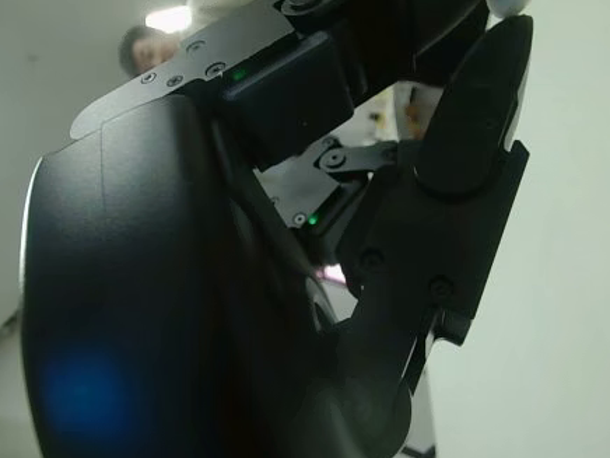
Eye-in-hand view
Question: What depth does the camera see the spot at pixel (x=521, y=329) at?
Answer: Maybe 36.3cm.

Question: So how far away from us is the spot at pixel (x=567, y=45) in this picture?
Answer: It's about 30.2cm away.

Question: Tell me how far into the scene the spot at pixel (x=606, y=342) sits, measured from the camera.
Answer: About 24.1cm.

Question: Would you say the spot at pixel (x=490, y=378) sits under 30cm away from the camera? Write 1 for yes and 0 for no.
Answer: 0

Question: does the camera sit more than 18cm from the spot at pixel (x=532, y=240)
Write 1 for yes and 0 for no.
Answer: 1

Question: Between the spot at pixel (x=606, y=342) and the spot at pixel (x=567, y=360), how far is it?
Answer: Approximately 5.2cm.

